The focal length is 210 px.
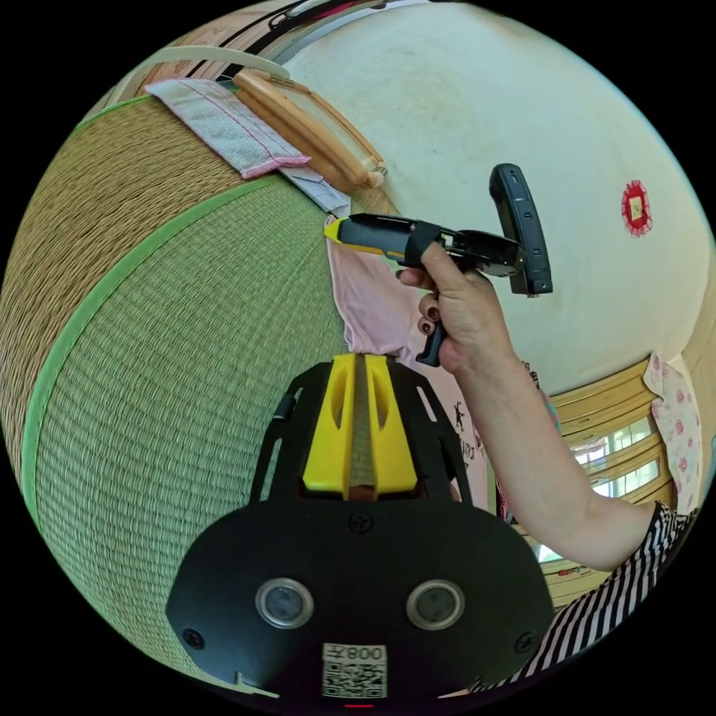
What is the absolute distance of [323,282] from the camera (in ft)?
0.69

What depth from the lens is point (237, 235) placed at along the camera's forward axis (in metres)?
0.14

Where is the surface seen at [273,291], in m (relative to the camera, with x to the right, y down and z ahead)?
(-0.072, -0.061, 0.159)

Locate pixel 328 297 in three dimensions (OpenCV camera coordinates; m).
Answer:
(-0.033, -0.071, 0.210)

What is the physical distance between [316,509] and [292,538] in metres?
0.01

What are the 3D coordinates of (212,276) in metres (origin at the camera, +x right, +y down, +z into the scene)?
(-0.107, -0.065, 0.121)

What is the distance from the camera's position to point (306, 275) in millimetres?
193

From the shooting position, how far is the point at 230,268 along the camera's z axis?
0.13 metres

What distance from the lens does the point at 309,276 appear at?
0.643ft

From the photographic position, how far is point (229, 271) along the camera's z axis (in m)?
0.13

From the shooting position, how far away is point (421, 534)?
44 mm

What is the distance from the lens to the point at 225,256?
13.3cm

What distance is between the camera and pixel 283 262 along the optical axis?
17.5cm
